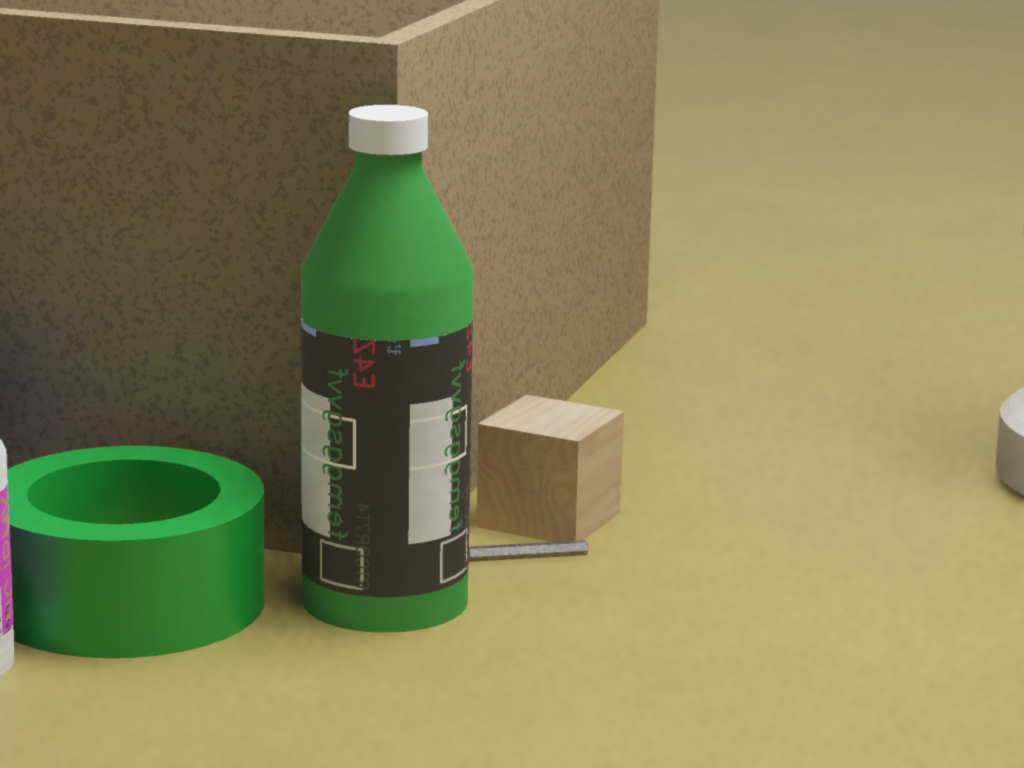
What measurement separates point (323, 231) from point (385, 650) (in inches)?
6.42

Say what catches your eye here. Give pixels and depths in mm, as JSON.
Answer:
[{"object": "bottle", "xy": [386, 392], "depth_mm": 976}]

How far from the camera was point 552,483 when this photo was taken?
109.7cm

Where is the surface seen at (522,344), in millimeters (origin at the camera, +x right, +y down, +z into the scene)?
(5, -19, 1213)

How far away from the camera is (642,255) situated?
4.627ft

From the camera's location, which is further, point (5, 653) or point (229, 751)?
point (5, 653)

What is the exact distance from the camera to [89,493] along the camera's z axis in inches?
41.33

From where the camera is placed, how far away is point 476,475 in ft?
3.83

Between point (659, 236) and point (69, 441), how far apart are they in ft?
1.99

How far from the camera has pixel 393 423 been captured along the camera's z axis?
3.216 ft

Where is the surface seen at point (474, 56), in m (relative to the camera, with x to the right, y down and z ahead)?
(-0.016, -0.140, 1.098)

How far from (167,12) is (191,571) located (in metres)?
0.57

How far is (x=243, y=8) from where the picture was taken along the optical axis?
56.97 inches

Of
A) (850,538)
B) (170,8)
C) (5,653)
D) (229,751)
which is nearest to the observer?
(229,751)

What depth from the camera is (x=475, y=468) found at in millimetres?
1165

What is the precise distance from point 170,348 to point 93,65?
0.12 meters

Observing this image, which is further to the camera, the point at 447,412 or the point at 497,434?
the point at 497,434

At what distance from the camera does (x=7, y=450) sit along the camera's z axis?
3.665 ft
